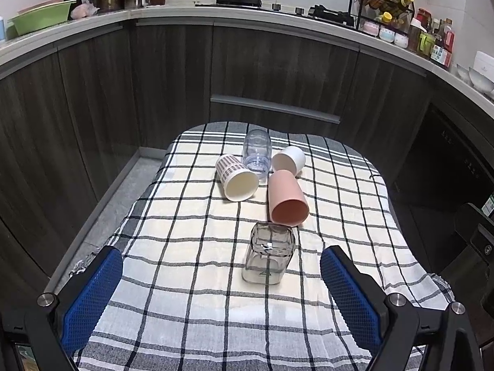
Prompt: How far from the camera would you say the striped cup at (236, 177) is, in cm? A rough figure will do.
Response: around 48 cm

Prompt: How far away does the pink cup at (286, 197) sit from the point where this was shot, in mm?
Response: around 431 mm

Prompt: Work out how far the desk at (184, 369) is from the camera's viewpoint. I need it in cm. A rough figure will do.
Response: around 24 cm

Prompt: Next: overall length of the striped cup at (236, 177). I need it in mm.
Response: around 104 mm

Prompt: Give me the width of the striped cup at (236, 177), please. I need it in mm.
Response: around 66 mm

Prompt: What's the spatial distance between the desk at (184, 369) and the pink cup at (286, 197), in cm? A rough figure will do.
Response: around 32 cm

